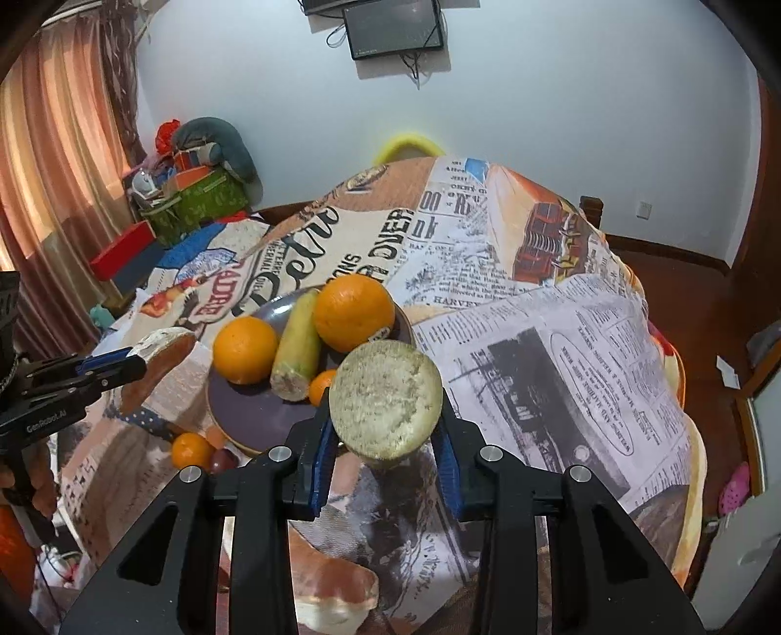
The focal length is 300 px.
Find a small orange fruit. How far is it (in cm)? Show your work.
Position in the image: (321, 378)
Endpoints: (310, 402), (328, 370)
Apparent size = sqrt((328 - 310)^2 + (402 - 370)^2) = 37 px
Real size ≈ 2.7 cm
Depth = focal length * real size / apparent size = 300 * 2.7 / 37 = 21.9 cm
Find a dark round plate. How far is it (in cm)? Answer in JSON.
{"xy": [253, 417], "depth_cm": 23.0}
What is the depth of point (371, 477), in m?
0.182
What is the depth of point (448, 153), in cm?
122.7
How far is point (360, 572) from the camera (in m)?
0.131
